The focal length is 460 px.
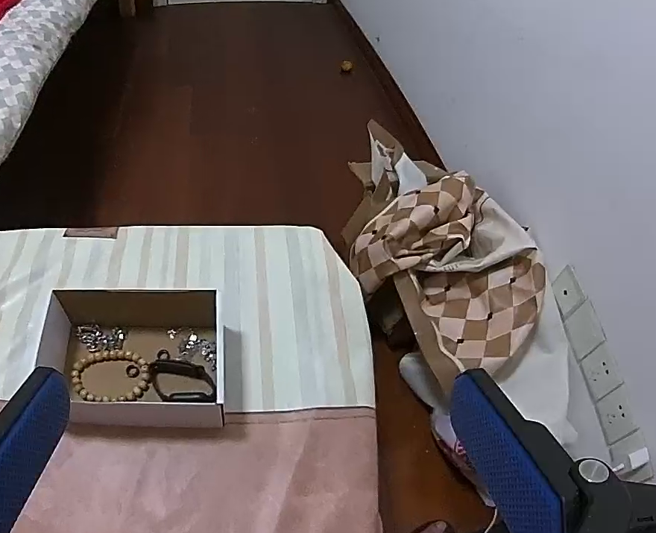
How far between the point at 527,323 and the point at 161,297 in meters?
0.63

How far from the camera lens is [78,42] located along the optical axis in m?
1.66

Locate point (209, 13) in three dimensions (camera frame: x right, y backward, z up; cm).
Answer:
(-54.3, -194.5, 123.7)

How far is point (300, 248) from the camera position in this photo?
1.813 feet

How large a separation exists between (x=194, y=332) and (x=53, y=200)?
917 millimetres

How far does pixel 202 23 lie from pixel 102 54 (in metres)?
0.50

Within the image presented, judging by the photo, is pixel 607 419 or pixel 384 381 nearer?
pixel 607 419

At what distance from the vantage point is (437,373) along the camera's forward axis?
740 millimetres

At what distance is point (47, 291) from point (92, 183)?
0.82 metres

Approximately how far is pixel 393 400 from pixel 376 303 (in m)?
0.20

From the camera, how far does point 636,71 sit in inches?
22.16

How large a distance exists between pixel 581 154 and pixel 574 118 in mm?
69

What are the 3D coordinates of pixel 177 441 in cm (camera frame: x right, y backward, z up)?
(-13.6, -39.4, -16.7)

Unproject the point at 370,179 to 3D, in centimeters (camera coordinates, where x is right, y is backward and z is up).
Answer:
(9.7, -102.4, 19.5)

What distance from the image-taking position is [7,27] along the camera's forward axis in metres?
0.80

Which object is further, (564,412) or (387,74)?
(387,74)

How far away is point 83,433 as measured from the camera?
376 mm

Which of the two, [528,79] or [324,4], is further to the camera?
[324,4]

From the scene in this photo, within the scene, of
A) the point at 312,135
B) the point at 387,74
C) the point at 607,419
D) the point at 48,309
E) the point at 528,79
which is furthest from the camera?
the point at 387,74

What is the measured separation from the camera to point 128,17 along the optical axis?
1.86 m

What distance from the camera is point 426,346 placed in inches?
30.10

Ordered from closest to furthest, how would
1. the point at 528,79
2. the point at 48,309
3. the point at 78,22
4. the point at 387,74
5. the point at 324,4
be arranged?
1. the point at 48,309
2. the point at 528,79
3. the point at 78,22
4. the point at 387,74
5. the point at 324,4

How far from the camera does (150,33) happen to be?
176.0 centimetres
